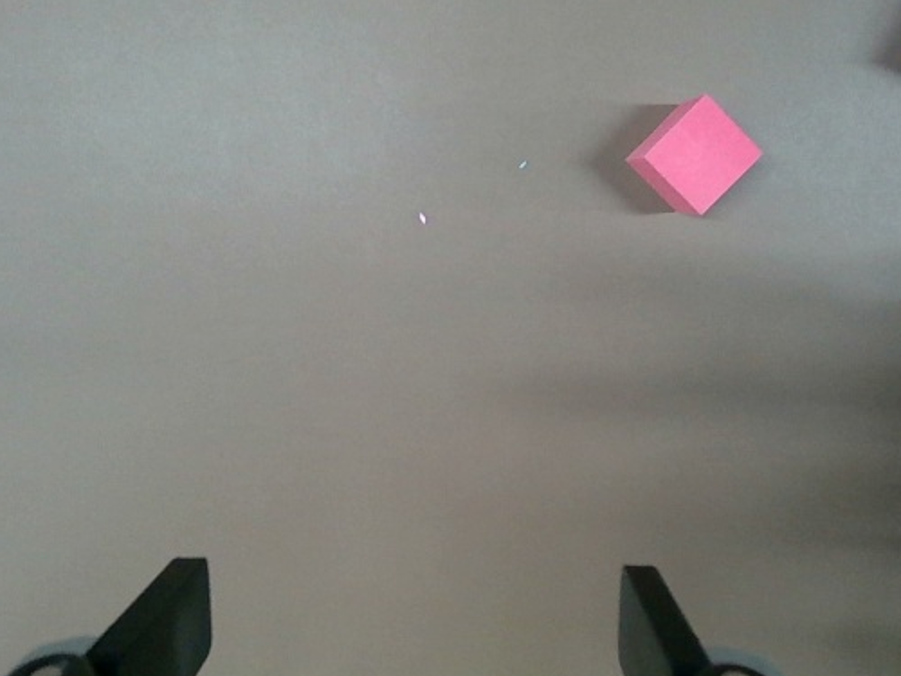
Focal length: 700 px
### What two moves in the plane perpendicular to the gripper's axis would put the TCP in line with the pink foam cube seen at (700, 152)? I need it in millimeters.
Right by 180 mm, then up by 162 mm

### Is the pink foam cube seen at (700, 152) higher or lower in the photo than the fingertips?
Higher

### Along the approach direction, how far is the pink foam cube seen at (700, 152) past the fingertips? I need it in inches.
Roughly 13.5 in

